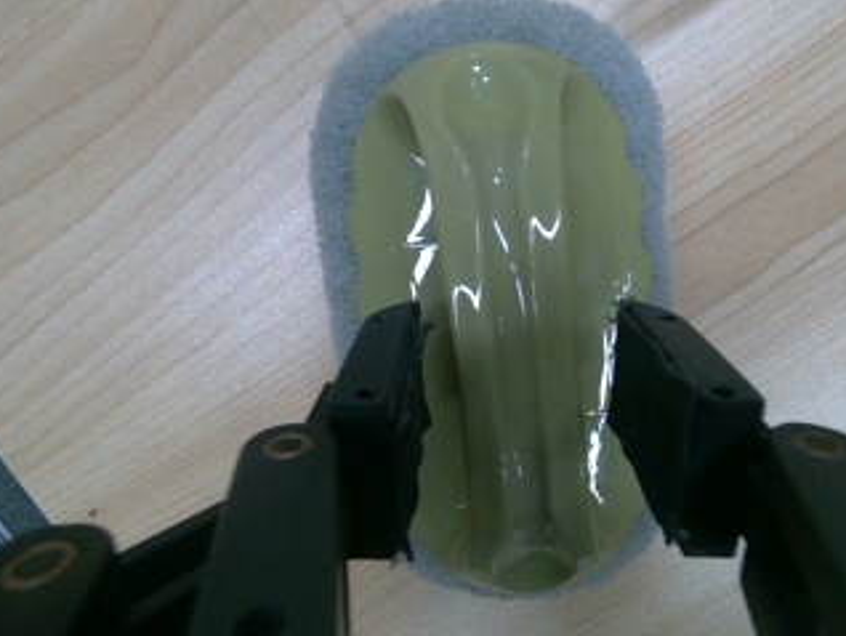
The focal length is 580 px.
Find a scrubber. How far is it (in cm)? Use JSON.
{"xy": [490, 145], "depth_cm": 9.0}
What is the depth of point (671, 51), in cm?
14.2
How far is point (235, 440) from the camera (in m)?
0.157
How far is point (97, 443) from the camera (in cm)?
15.9
